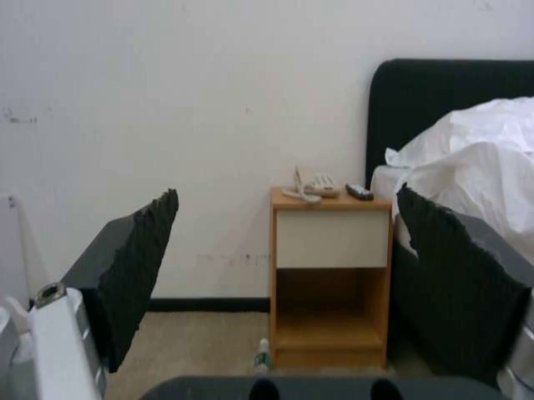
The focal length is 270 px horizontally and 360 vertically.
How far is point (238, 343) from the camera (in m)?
1.081
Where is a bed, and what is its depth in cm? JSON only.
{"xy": [473, 161], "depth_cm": 61.3}
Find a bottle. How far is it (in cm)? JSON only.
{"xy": [261, 355], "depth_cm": 93.0}
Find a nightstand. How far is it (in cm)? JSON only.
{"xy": [329, 289], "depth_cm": 120.5}
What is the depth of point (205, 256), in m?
1.237
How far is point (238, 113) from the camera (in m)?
1.162
